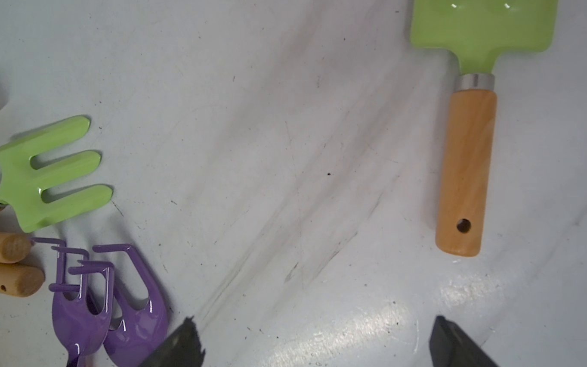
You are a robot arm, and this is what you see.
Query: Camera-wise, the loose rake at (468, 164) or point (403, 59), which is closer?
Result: Pretty sure it's the loose rake at (468, 164).
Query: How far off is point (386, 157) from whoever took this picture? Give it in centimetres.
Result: It's roughly 17.2 centimetres from the lens.
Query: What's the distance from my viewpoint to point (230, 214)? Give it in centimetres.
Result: I'd say 21.0 centimetres.
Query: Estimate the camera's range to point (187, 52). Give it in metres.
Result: It's roughly 0.203 metres from the lens.
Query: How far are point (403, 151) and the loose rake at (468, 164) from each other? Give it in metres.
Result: Best guess: 0.038 metres.
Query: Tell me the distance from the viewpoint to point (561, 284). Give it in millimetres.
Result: About 152 millimetres from the camera.
